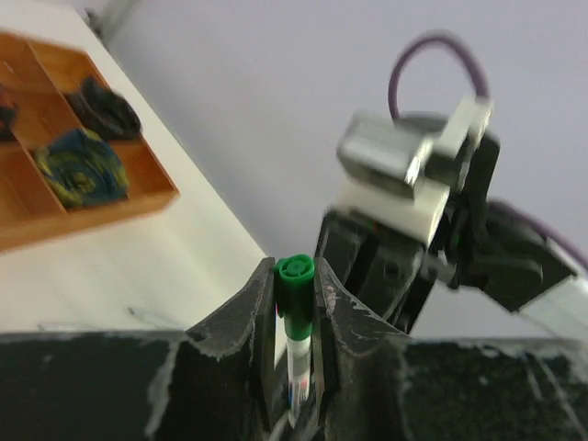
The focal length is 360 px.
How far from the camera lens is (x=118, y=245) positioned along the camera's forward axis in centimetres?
44.0

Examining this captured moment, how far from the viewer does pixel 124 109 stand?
1.612 feet

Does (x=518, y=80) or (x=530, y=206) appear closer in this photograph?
(x=518, y=80)

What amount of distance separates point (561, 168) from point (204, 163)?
633 millimetres

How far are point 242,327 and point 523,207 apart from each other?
2.086 feet

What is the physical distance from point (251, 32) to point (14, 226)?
498mm

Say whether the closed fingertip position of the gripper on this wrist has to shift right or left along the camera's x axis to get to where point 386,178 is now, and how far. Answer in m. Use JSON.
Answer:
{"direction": "right", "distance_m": 0.044}

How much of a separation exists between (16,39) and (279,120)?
389 mm

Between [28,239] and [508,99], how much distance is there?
652mm

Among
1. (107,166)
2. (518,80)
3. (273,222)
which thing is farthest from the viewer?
(273,222)

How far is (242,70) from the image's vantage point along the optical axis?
0.661 m

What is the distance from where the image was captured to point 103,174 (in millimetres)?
425

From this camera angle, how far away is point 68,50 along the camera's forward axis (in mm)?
499

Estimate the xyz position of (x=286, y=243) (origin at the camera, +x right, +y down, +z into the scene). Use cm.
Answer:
(-2.7, 5.0, 73.9)

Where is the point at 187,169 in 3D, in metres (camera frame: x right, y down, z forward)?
(-0.200, -0.090, 0.642)

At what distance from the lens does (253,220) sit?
29.29 inches

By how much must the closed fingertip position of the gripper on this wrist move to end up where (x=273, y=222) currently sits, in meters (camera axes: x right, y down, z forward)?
(-0.051, -0.013, 0.584)

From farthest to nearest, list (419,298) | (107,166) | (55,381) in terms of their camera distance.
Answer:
1. (107,166)
2. (419,298)
3. (55,381)

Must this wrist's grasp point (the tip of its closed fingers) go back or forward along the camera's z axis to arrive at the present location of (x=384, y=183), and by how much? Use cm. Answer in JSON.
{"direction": "forward", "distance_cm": 3.0}

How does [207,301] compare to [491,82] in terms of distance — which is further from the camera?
[491,82]

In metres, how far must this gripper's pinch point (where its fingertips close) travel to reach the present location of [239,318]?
0.065

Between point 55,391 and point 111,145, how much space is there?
1.606 ft

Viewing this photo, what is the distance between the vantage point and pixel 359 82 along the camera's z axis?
1.991 ft

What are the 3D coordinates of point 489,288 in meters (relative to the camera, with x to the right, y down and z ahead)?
(0.143, 0.051, 0.269)

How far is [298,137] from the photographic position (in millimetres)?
666

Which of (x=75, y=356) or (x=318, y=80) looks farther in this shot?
(x=318, y=80)

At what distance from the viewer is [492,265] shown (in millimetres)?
255
